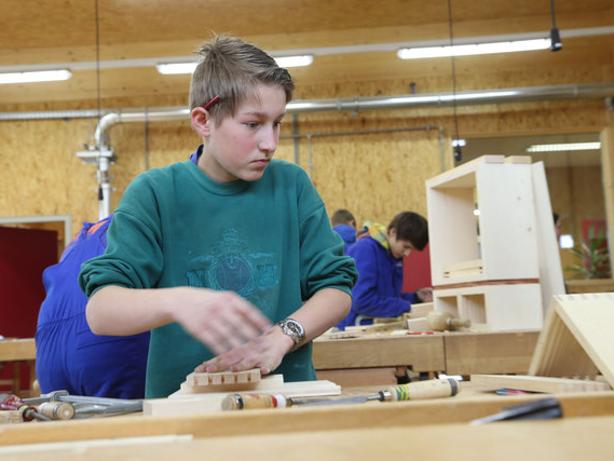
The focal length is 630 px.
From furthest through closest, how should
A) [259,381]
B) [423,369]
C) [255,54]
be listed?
[423,369]
[255,54]
[259,381]

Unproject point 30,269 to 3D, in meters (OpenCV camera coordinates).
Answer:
(-4.00, 0.56, 9.22)

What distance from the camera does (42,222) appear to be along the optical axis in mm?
10919

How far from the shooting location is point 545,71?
989 cm

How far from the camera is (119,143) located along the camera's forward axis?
10.3m

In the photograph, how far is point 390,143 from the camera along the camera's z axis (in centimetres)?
1001

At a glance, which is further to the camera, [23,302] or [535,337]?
[23,302]

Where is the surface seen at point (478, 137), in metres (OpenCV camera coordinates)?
(2.75, -1.49, 10.09)

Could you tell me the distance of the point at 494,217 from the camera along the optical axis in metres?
2.95

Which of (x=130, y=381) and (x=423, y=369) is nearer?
(x=130, y=381)

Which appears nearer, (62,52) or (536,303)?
(536,303)

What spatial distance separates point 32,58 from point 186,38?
7.98 ft

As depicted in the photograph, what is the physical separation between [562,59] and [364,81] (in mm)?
3073

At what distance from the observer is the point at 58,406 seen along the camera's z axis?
4.29 feet

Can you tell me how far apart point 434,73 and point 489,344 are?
808 centimetres

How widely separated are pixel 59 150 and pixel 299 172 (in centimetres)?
946

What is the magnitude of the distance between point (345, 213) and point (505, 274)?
422 cm

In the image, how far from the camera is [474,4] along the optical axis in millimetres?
8748

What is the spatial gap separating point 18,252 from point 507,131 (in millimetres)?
7562

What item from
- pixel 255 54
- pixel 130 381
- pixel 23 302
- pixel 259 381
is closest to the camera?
pixel 259 381

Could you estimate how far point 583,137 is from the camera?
10.0 metres

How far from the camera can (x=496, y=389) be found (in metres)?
1.41

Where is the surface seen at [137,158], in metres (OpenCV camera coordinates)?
(-2.74, -1.17, 10.26)
